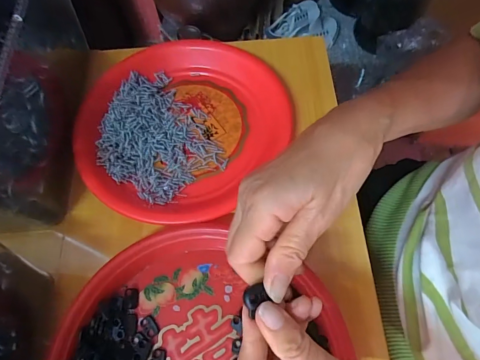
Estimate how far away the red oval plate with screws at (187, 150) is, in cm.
37.6
